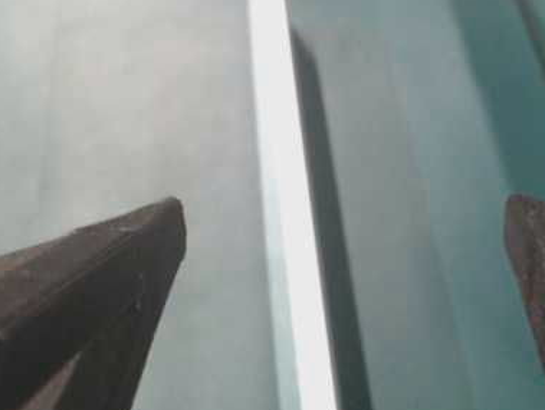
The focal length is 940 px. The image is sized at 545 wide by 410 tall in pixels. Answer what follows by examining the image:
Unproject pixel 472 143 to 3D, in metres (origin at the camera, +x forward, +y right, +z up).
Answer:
(0.537, 0.116, 0.036)

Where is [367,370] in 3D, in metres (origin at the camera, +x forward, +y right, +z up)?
(0.465, 0.047, -0.082)

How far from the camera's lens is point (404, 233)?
0.51 metres

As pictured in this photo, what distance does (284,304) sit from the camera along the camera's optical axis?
496mm

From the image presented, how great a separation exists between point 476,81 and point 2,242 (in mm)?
300

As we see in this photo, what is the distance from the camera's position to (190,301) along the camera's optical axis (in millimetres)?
513

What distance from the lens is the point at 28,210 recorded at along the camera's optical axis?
57.3cm

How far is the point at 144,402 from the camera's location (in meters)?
0.48

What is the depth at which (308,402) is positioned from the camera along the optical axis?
45.6 centimetres

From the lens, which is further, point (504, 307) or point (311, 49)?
point (311, 49)

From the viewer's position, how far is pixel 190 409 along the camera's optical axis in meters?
0.47

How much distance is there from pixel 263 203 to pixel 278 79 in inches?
3.40

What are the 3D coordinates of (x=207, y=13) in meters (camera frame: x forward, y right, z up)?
(0.651, -0.045, 0.133)

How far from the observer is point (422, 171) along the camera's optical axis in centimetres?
53.2

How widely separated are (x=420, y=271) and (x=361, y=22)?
0.662 ft

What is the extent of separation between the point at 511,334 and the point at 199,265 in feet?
0.57

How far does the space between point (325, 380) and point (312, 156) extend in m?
0.15

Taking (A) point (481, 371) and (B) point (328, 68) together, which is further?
(B) point (328, 68)

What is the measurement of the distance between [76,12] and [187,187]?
198mm

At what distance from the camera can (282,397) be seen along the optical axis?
467 mm
